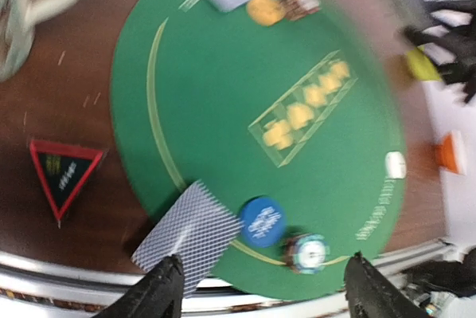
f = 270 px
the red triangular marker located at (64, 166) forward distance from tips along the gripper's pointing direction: 72 mm
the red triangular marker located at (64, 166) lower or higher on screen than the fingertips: higher
